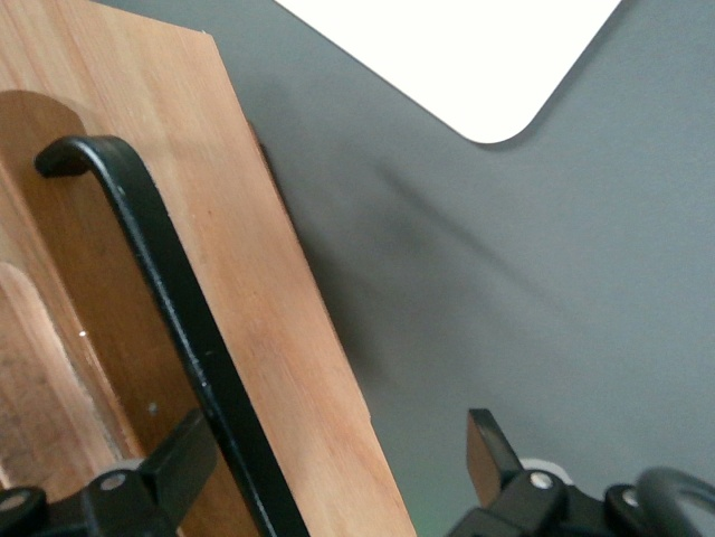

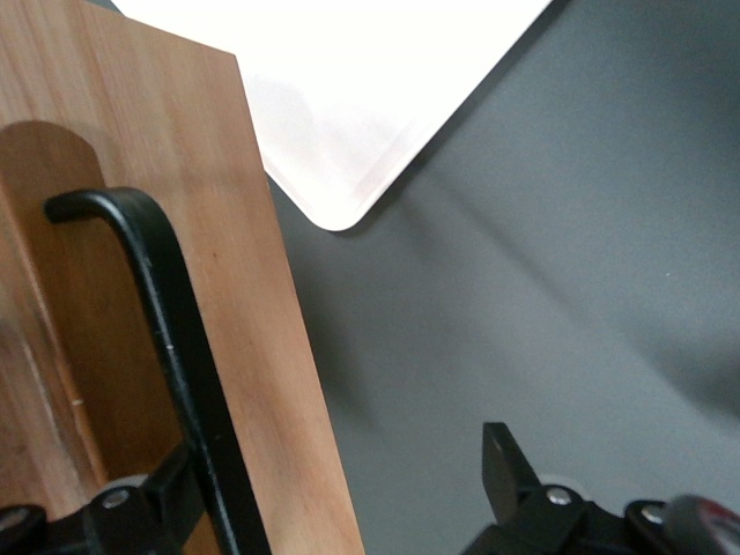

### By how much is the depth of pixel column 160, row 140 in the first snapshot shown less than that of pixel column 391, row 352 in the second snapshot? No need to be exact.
21 centimeters.

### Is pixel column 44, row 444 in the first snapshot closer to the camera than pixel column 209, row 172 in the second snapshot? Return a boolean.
True

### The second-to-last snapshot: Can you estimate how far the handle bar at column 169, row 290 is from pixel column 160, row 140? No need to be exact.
9 centimeters.

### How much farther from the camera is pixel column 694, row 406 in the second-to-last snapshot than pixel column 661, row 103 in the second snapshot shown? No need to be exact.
5 centimeters.

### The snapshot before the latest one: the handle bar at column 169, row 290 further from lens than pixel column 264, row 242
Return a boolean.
False

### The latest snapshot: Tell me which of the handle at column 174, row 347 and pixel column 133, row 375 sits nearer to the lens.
The handle at column 174, row 347.

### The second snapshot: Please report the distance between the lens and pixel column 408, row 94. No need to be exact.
33 centimeters.

